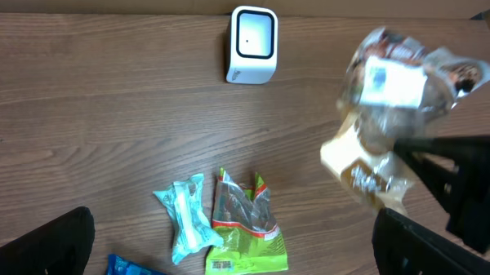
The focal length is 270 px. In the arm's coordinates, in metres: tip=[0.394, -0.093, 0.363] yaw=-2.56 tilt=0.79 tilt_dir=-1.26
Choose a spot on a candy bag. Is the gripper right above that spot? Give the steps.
Candy bag: pixel (197, 237)
Spot straight below the gripper: (172, 211)
Gap right in the image ≈ 0.039 m
Gap up in the image ≈ -0.036 m
Image right, in the arm's axes = (cos(yaw), sin(yaw)) = (cos(-2.56), sin(-2.56)) = (-0.836, -0.549)
Image up, in the arm's axes = (-sin(yaw), cos(yaw)) = (0.549, -0.836)
Move = gap right · image right + gap up · image up = 0.039 · (-0.836, -0.549) + (-0.036) · (0.549, -0.836) = (-0.052, 0.009) m
New position = tip + move = (0.394, -0.093) + (-0.052, 0.009) = (0.342, -0.084) m
Length of the move = √((-0.052)² + 0.009²) = 0.053 m
Lined up (within 0.02 m)? 0.053 ≥ 0.02, so no
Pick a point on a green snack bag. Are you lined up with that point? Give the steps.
Green snack bag: pixel (251, 253)
Spot straight below the gripper: (172, 211)
Gap right in the image ≈ 0.128 m
Gap up in the image ≈ -0.064 m
Image right, in the arm's axes = (cos(yaw), sin(yaw)) = (cos(-2.56), sin(-2.56)) = (-0.836, -0.549)
Image up, in the arm's axes = (-sin(yaw), cos(yaw)) = (0.549, -0.836)
Move = gap right · image right + gap up · image up = 0.128 · (-0.836, -0.549) + (-0.064) · (0.549, -0.836) = (-0.142, -0.017) m
New position = tip + move = (0.394, -0.093) + (-0.142, -0.017) = (0.252, -0.110) m
Length of the move = √((-0.142)² + (-0.017)²) = 0.143 m
Lined up (within 0.02 m)? 0.143 ≥ 0.02, so no
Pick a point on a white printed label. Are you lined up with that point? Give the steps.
White printed label: pixel (394, 79)
Spot straight below the gripper: (172, 211)
Gap right in the image ≈ 0.191 m
Gap up in the image ≈ 0.128 m
Image right, in the arm's axes = (cos(yaw), sin(yaw)) = (cos(-2.56), sin(-2.56)) = (-0.836, -0.549)
Image up, in the arm's axes = (-sin(yaw), cos(yaw)) = (0.549, -0.836)
Move = gap right · image right + gap up · image up = 0.191 · (-0.836, -0.549) + 0.128 · (0.549, -0.836) = (-0.089, -0.212) m
New position = tip + move = (0.394, -0.093) + (-0.089, -0.212) = (0.305, -0.305) m
Length of the move = √((-0.089)² + (-0.212)²) = 0.230 m
Lined up (within 0.02 m)? 0.230 ≥ 0.02, so no
